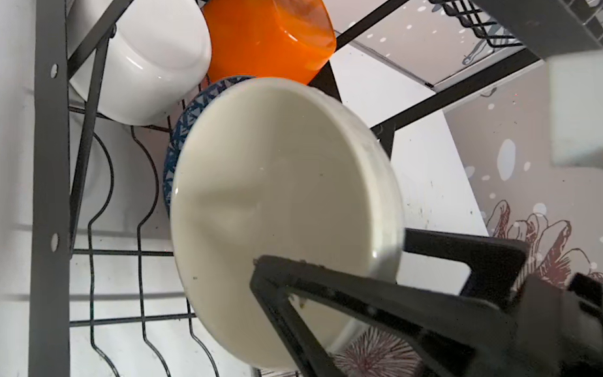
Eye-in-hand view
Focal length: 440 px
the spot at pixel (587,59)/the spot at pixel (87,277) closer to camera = the spot at pixel (587,59)
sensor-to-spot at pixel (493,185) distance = 88.3 centimeters
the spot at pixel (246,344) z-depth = 19.9 centimeters
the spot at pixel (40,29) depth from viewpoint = 24.3 centimeters
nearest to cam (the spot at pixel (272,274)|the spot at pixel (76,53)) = the spot at pixel (272,274)
